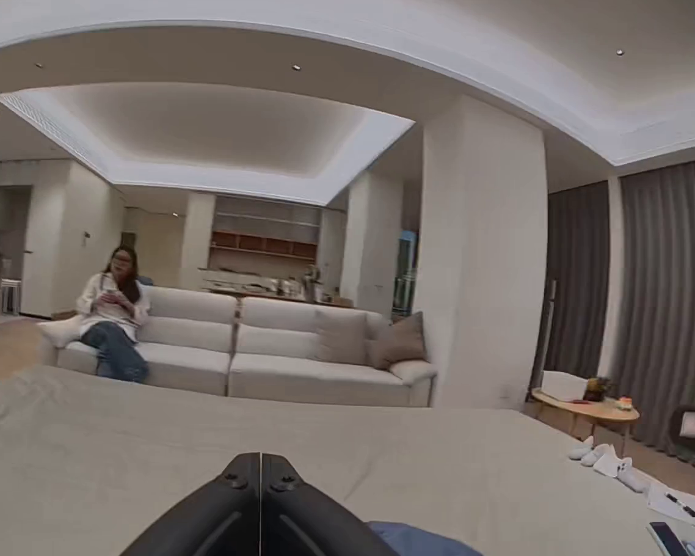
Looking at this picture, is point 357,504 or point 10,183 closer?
point 357,504

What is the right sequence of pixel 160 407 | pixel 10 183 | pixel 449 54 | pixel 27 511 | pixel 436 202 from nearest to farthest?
pixel 27 511
pixel 160 407
pixel 449 54
pixel 436 202
pixel 10 183

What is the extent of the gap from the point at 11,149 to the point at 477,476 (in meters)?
5.66

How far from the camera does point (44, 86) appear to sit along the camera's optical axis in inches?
71.85

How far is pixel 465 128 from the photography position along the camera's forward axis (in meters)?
2.23

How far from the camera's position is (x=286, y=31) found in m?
1.75

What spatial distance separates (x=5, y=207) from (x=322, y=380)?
5.58 metres

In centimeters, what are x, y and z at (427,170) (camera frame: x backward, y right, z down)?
(-273.3, 67.4, -86.8)

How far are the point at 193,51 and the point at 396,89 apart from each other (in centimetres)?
142.7

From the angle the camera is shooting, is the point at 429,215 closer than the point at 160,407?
No

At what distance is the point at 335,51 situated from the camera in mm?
1935

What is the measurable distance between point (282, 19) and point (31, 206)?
174.35 inches

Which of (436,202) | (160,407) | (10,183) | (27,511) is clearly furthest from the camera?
(10,183)

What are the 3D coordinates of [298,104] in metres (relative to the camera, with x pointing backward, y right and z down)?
(-3.204, -0.416, -1.750)

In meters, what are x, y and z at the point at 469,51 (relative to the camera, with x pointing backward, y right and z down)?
(-2.148, 0.974, -1.640)

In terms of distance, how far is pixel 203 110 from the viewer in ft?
10.78

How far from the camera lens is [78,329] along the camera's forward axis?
1828mm

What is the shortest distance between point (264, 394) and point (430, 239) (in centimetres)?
162.7

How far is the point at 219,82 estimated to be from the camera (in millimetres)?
2271

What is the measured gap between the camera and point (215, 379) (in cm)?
190.7

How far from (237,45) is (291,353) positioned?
216.7 centimetres

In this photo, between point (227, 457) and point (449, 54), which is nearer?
point (227, 457)

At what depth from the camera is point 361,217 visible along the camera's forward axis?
4.35 m
